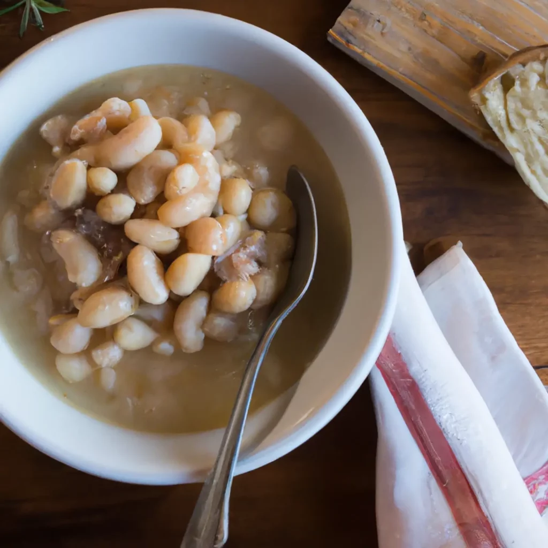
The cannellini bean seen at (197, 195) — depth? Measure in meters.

The camera is 0.241 m from the cannellini bean seen at (197, 195).

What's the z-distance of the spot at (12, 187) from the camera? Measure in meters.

It's 0.257 m away.

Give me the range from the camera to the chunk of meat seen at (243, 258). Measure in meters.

Approximately 0.254 m.

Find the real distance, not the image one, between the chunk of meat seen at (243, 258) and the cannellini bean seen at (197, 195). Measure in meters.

Looks like 0.026 m.

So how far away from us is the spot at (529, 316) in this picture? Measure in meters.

Maybe 0.295 m.

